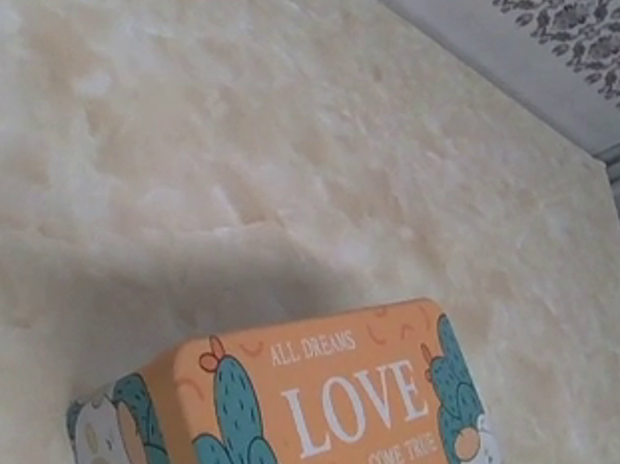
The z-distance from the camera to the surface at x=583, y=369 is 25 inches.
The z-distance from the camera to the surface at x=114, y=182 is 14 inches.
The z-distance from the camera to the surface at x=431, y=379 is 14 inches.
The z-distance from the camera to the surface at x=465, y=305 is 22 inches.
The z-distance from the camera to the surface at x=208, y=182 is 16 inches.
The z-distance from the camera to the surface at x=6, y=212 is 12 inches.
